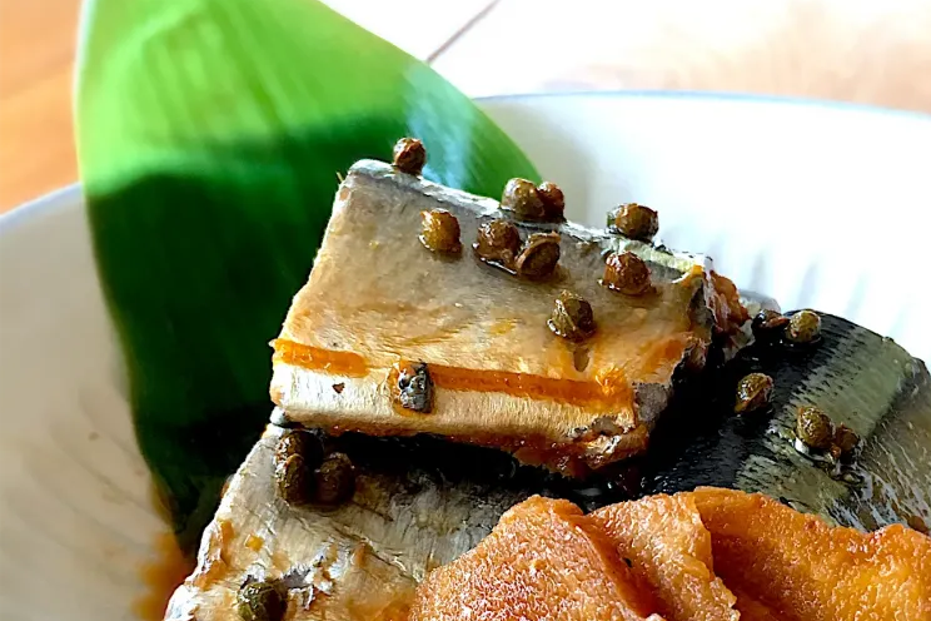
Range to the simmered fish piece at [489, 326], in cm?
~18 centimeters
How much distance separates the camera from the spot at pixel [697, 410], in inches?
~8 inches
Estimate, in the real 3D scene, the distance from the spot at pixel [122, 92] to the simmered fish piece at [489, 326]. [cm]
~7 centimeters
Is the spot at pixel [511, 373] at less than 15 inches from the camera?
yes
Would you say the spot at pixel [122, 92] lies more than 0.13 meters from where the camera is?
yes
